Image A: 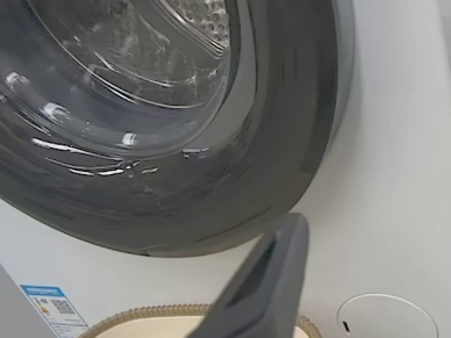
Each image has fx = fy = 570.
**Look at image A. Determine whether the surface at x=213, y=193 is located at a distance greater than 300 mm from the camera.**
Yes.

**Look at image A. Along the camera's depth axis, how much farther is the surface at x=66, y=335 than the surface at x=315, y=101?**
437 mm.

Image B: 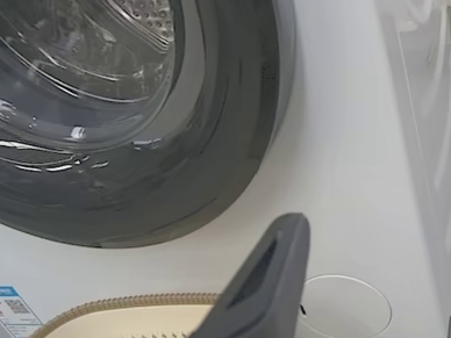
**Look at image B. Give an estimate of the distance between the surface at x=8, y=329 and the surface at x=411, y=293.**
538 mm.

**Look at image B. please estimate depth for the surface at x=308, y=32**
437 mm.

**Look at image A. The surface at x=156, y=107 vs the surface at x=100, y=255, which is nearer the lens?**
The surface at x=156, y=107.

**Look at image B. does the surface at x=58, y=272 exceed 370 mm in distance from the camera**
Yes.

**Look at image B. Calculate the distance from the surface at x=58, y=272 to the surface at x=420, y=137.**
441 mm.

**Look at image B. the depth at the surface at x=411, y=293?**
553 mm.

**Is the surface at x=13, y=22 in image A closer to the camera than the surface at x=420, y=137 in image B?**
No.

